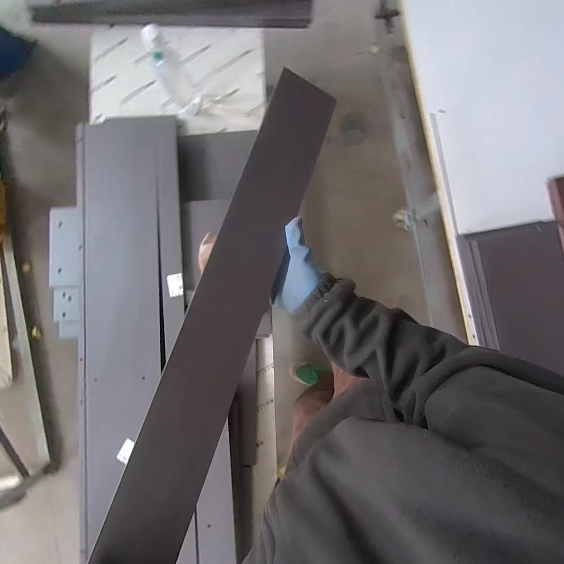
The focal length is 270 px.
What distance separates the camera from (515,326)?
718 millimetres

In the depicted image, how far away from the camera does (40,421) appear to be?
1354 mm

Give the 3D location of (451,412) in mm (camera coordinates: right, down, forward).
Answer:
(123, 94, 195)

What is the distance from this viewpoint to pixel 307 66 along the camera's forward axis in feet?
4.37

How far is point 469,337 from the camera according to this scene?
81.6 centimetres

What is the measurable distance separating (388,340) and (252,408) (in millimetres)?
628

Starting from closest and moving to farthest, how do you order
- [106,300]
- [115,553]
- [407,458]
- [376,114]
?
[407,458]
[115,553]
[106,300]
[376,114]

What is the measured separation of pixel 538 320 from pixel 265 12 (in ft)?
4.13

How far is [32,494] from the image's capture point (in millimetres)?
1485

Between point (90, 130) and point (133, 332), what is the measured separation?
0.63m

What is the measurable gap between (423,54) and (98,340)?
1.46 meters

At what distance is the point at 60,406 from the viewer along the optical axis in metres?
1.48

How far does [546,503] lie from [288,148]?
425mm

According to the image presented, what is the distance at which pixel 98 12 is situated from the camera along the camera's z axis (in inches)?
35.94

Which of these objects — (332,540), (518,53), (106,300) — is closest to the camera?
(332,540)

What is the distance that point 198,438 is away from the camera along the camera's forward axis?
353mm

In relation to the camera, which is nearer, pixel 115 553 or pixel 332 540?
pixel 332 540

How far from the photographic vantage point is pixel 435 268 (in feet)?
3.86

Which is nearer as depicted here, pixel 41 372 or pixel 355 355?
pixel 355 355

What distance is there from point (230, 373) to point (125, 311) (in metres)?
0.56

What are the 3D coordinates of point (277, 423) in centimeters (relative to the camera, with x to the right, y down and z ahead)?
(-2.0, 67.9, 129.2)

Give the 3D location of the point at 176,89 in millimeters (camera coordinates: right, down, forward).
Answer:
(-319, -582, 811)

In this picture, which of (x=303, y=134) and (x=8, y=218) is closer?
(x=303, y=134)
